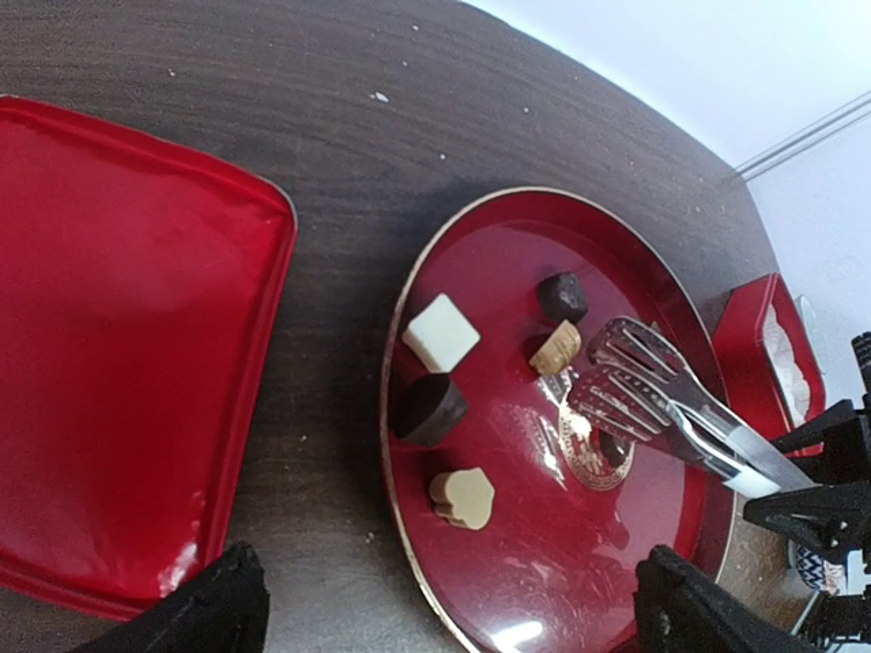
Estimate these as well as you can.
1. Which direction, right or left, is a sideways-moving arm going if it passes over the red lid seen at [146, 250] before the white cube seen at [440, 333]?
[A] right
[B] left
A
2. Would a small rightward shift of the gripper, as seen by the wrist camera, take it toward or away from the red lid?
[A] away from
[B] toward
A
